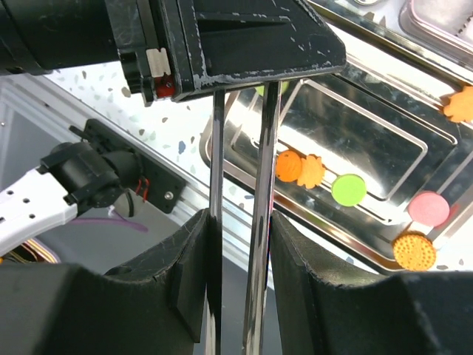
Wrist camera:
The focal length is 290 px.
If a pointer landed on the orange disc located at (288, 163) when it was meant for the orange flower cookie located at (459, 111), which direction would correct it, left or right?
right
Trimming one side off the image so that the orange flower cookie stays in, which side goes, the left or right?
left
